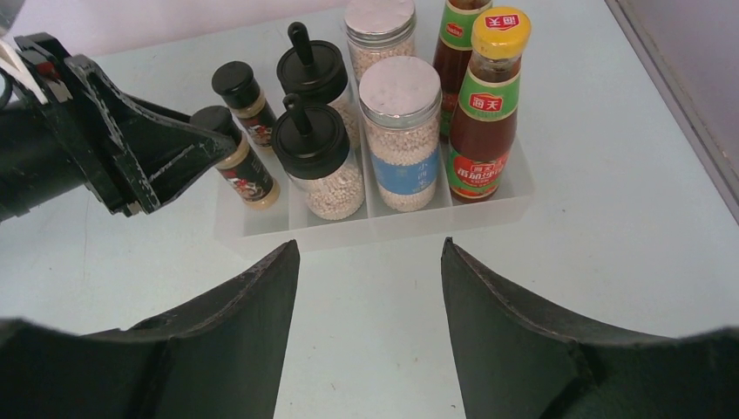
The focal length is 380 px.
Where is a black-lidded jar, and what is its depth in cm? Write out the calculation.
Location: (242, 169)
Opposite edges: (218, 169), (250, 148)
Size in pixels = sqrt((250 - 218)^2 + (169 - 148)^2) = 38 px
Real size ≈ 3.2 cm
Distance from the camera = focal length * real size / size in pixels = 380 * 3.2 / 38 = 32.0 cm
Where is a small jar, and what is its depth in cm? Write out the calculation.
Location: (401, 85)
Opposite edges: (367, 136), (438, 132)
Size in pixels = sqrt((438 - 367)^2 + (136 - 132)^2) = 71 px
Real size ≈ 5.3 cm
Distance from the camera = focal length * real size / size in pixels = 380 * 5.3 / 71 = 28.4 cm
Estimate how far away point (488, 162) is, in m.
0.305
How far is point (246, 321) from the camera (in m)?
0.086
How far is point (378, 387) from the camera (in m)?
0.321
